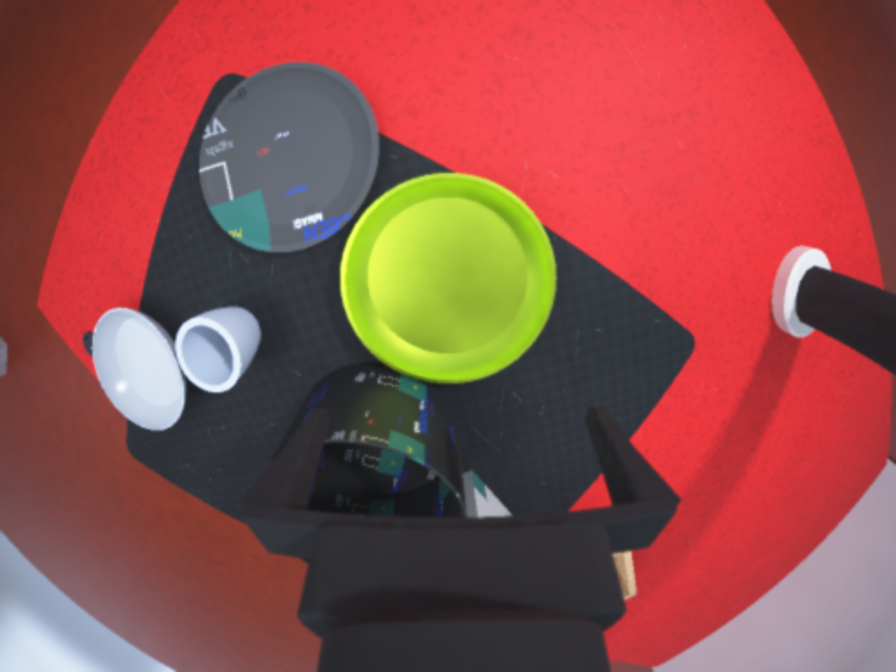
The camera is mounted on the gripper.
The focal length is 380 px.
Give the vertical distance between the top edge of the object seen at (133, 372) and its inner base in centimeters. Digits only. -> 2.1
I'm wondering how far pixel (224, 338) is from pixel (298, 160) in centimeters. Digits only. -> 14.7
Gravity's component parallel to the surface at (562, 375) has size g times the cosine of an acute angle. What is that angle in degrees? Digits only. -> 90
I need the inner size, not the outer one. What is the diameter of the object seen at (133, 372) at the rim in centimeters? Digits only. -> 11.3
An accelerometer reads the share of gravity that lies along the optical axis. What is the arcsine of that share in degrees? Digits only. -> 70
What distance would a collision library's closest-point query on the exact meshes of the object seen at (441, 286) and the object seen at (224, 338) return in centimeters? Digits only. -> 7.3
